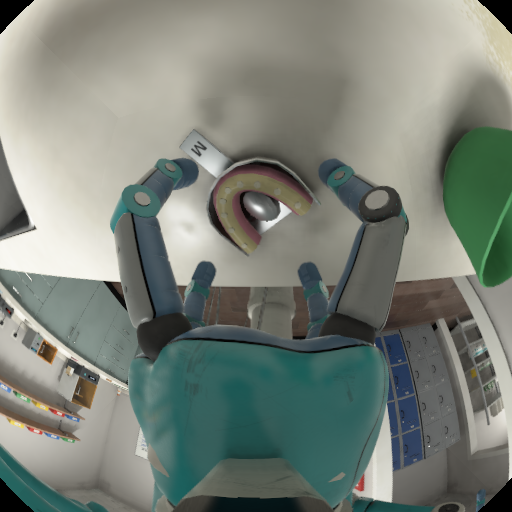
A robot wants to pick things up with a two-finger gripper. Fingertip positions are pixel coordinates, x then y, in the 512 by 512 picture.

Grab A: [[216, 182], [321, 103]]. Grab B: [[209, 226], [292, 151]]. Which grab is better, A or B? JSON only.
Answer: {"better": "B", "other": "finger_hits_object"}

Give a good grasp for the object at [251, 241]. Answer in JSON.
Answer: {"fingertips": [[215, 232], [301, 159]]}

